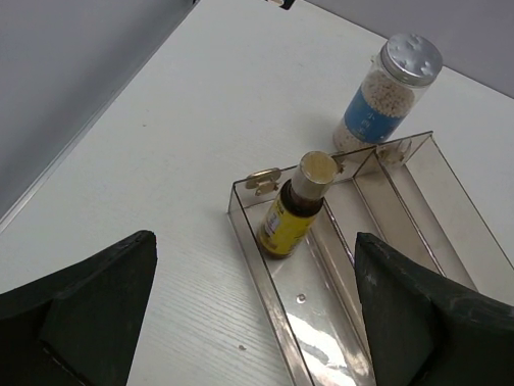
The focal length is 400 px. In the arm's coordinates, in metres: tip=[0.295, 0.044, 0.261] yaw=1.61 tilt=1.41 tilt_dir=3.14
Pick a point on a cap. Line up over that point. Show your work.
Cap: pixel (317, 171)
Spot straight below the gripper: (200, 347)
Offset right in the picture ~ 0.063 m
Offset up in the picture ~ 0.099 m
Picture right, in the arm's axes = (cos(yaw), sin(yaw)) = (cos(1.61), sin(1.61)) = (-0.039, 0.999)
Picture up, in the arm's axes = (-sin(yaw), cos(yaw)) = (-0.999, -0.039)
Move = offset right * picture right + offset up * picture up = 0.063 * (-0.039, 0.999) + 0.099 * (-0.999, -0.039) = (-0.101, 0.059) m
New position = tip + move = (0.295, 0.044) + (-0.101, 0.059) = (0.194, 0.103) m
Length of the move = sqrt((-0.101)**2 + 0.059**2) = 0.117 m
Lined up before the move (within 0.02 m)? 0.117 >= 0.02, so no
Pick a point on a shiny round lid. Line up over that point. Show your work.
Shiny round lid: pixel (412, 59)
Spot straight below the gripper: (200, 347)
Offset right in the picture ~ 0.162 m
Offset up in the picture ~ 0.235 m
Picture right, in the arm's axes = (cos(yaw), sin(yaw)) = (cos(1.61), sin(1.61)) = (-0.039, 0.999)
Picture up, in the arm's axes = (-sin(yaw), cos(yaw)) = (-0.999, -0.039)
Move = offset right * picture right + offset up * picture up = 0.162 * (-0.039, 0.999) + 0.235 * (-0.999, -0.039) = (-0.241, 0.153) m
New position = tip + move = (0.295, 0.044) + (-0.241, 0.153) = (0.054, 0.197) m
Length of the move = sqrt((-0.241)**2 + 0.153**2) = 0.285 m
Lined up before the move (within 0.02 m)? 0.285 >= 0.02, so no
